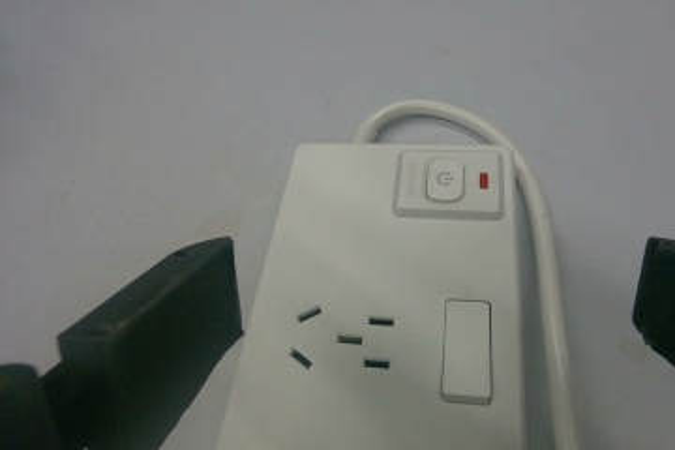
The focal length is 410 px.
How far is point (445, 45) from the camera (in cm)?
21.7
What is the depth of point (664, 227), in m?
0.156
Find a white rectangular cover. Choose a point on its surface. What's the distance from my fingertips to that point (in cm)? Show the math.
Where the fingertips would meet: at (429, 248), depth ~ 11.2 cm
White rectangular cover: at (467, 349), depth ~ 11.8 cm
Forward = object depth - fingertip depth = 11.8 - 11.2 = 0.6 cm
Right of the fingertips ~ 1.2 cm
Down from the fingertips ~ 3.0 cm
Distance = sqrt(forward**2 + right**2 + down**2) = sqrt(0.6**2 + 1.2**2 + 3.0**2) = 3.3 cm
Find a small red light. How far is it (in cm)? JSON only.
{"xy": [484, 180], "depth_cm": 14.3}
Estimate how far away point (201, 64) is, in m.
0.231
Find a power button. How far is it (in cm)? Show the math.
Location: (445, 179)
Opposite edges: (426, 180), (464, 180)
Apparent size = 464 - 426 = 38 px
True size ~ 1.3 cm
Distance = focal length * true size / apparent size = 410 * 1.3 / 38 = 14.0 cm
